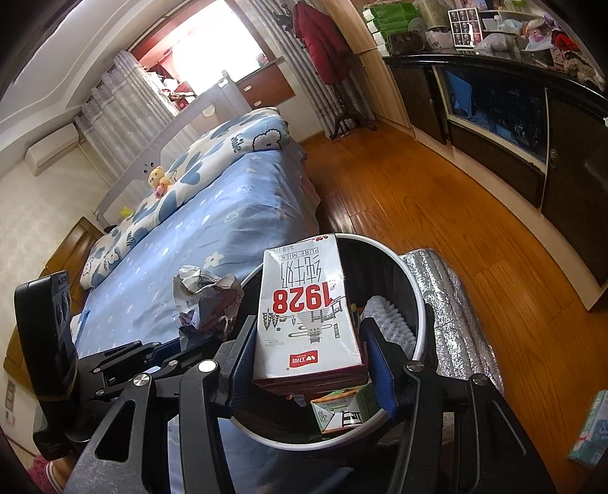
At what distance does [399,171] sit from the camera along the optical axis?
1157mm

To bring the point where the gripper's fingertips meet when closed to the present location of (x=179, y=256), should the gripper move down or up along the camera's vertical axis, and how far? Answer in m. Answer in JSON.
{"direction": "up", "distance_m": 0.047}

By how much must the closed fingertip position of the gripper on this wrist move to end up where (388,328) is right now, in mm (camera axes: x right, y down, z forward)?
(71, 24, 66)

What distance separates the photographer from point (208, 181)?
2.922 ft

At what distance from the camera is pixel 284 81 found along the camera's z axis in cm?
165.8

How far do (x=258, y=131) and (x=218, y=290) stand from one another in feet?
2.99

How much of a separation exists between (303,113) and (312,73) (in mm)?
444

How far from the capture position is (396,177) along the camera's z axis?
1132 mm

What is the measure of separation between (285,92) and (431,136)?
1441mm

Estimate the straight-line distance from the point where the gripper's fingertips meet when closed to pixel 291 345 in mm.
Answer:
35

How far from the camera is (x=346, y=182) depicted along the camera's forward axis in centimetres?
131.5

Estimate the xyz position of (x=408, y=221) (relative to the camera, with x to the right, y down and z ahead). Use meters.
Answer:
(0.421, -0.163, 0.908)

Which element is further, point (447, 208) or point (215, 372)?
point (447, 208)

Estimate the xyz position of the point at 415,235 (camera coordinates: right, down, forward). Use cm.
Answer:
(42.0, -9.9, 84.7)

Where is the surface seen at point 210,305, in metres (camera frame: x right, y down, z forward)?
(-0.071, 0.033, 0.158)

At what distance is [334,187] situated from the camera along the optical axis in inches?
52.73

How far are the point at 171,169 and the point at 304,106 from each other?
135.8cm

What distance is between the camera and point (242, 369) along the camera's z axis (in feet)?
0.26

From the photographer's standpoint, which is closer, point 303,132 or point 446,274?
point 446,274

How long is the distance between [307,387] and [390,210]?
1016 millimetres

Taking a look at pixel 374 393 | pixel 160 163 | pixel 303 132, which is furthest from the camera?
pixel 303 132

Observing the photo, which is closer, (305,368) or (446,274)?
(305,368)

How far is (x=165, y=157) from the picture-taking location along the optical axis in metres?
1.35

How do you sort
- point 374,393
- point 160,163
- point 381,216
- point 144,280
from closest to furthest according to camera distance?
point 374,393 < point 144,280 < point 381,216 < point 160,163

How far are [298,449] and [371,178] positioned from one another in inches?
51.80

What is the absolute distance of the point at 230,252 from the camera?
40.3 centimetres

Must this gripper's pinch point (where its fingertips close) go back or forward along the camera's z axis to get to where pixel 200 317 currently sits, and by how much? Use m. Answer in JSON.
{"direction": "forward", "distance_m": 0.022}
